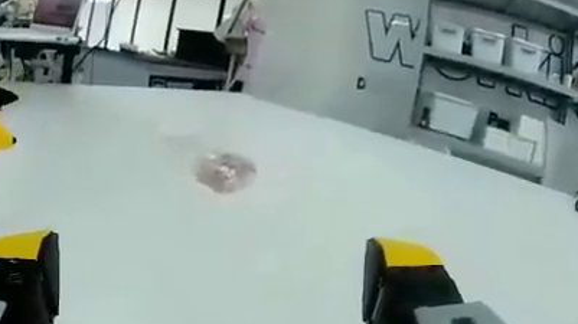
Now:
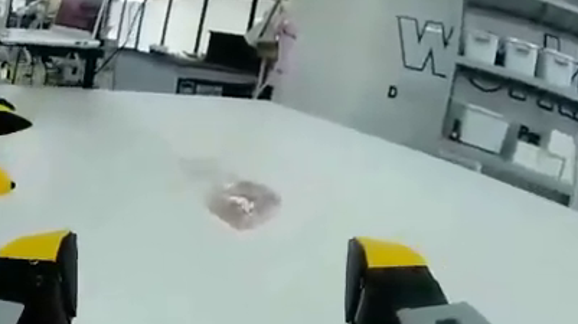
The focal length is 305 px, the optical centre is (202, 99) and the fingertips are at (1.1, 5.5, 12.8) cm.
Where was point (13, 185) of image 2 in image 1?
[15, 140]
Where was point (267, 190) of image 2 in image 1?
[245, 160]
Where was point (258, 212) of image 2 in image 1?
[239, 178]
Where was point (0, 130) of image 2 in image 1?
out of view
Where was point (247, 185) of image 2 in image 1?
[228, 157]
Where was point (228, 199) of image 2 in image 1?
[212, 167]
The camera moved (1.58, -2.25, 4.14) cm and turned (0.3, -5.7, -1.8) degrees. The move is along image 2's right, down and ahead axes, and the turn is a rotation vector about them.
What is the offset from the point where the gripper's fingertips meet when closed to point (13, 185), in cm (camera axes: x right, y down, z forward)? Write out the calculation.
Match in image 1: (15, 140)
Lens distortion: too large to triangulate
Depth ~ 17.0 cm
Right of the camera ~ -12.7 cm
Down from the camera ~ 5.7 cm
From the fingertips = (right, down, depth) - fingertips = (-12.7, 5.7, 17.0) - (1.1, 5.5, 12.8) = (-13.8, 0.2, 4.2) cm
If I closed now, would that point be between the fingertips? no
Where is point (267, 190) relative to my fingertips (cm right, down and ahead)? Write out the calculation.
Match in image 1: (245, 160)
Lens distortion: too large to triangulate
Depth ~ 33.5 cm
Right of the camera ~ 7.4 cm
Down from the camera ~ 10.5 cm
From the fingertips = (right, down, depth) - fingertips = (7.4, 10.5, 33.5) - (1.1, 5.5, 12.8) = (6.3, 5.0, 20.7) cm
If I closed now, would that point be between the fingertips? no
